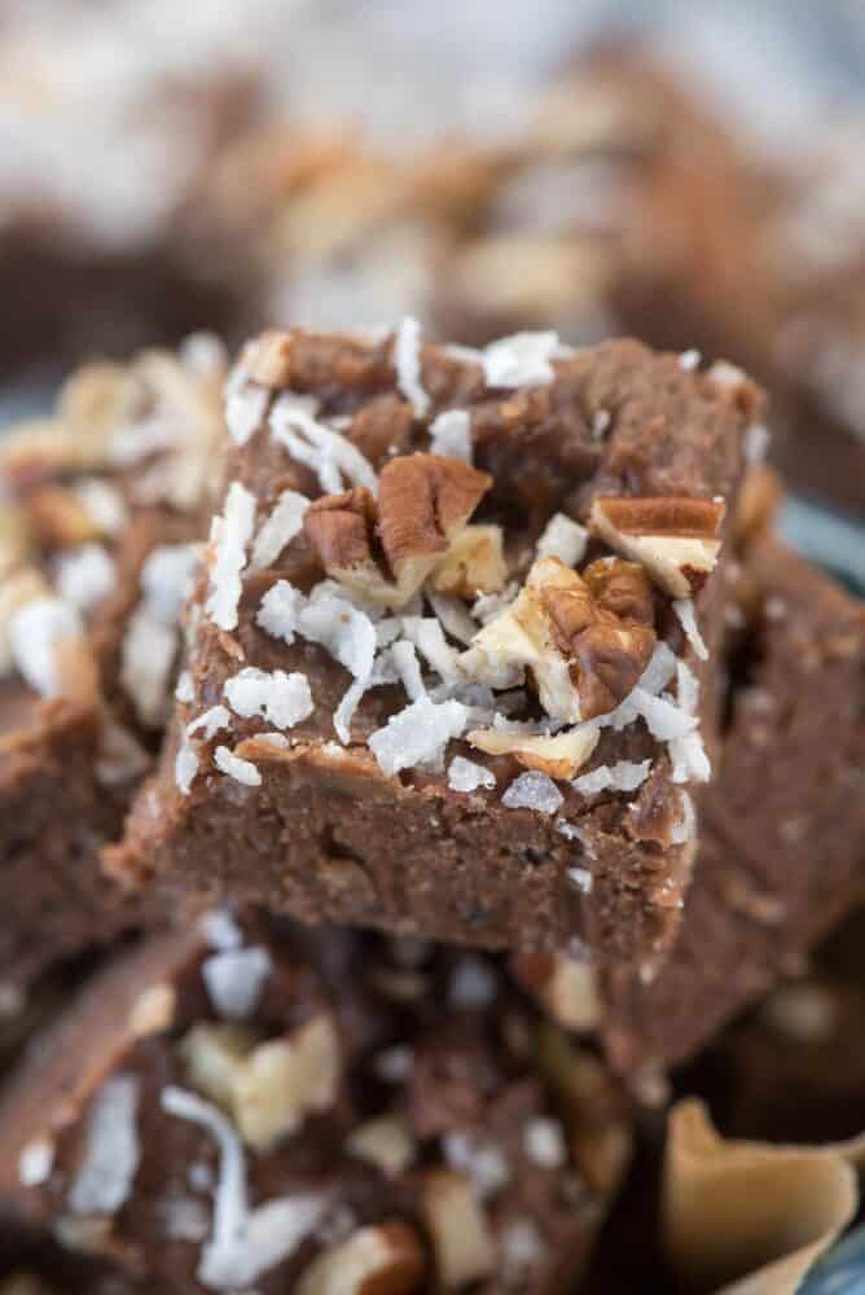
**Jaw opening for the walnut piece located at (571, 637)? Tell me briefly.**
Roughly 9 mm.

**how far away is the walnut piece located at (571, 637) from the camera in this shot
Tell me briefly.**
Roughly 125 mm from the viewpoint.

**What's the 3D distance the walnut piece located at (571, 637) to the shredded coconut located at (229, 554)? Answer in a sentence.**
It comes to 20 mm.

